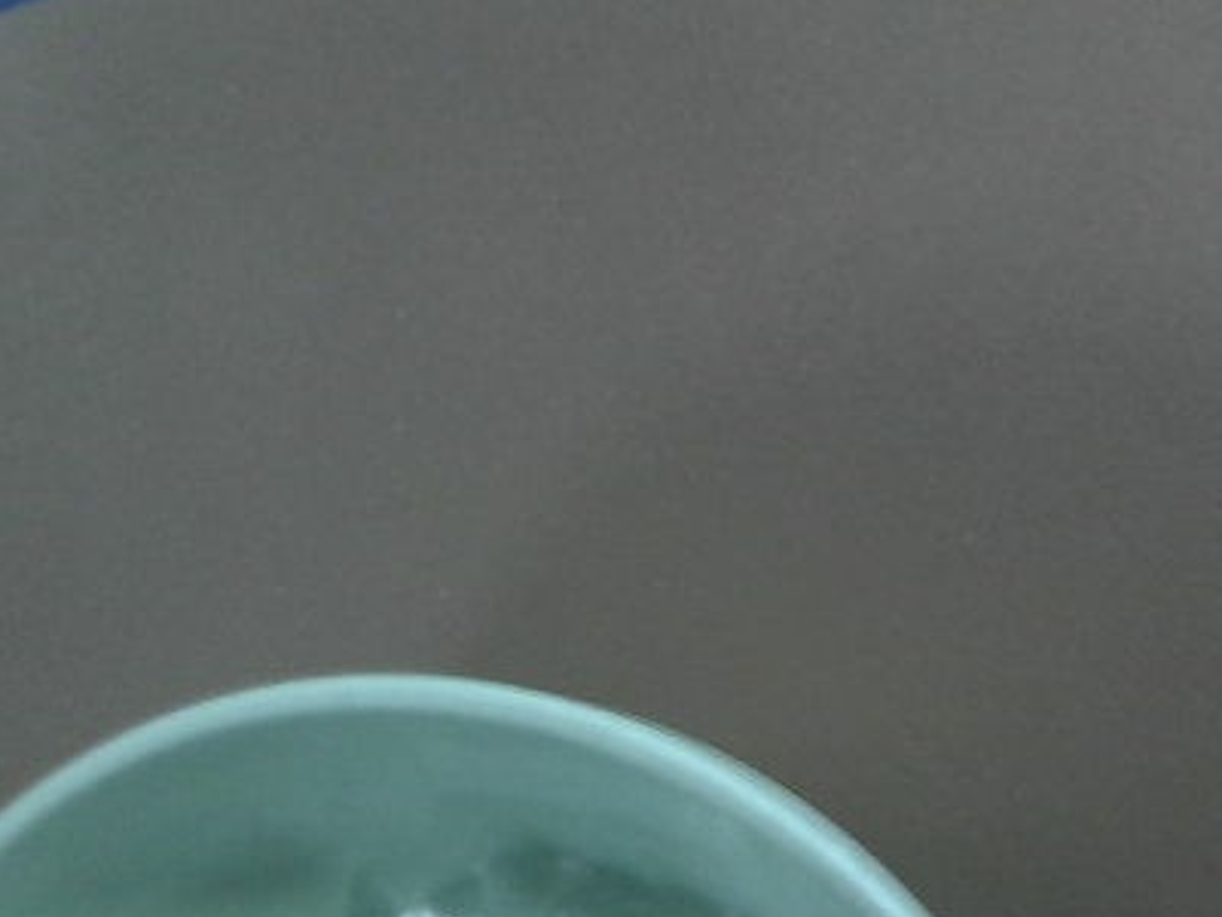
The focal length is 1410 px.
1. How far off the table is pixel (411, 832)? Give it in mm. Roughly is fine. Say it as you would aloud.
Eighteen millimetres
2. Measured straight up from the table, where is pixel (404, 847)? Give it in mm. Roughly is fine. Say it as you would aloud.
Sixteen millimetres
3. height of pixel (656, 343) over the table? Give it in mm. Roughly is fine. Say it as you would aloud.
Zero millimetres
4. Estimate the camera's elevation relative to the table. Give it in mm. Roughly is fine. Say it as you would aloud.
One hundred seventy-seven millimetres
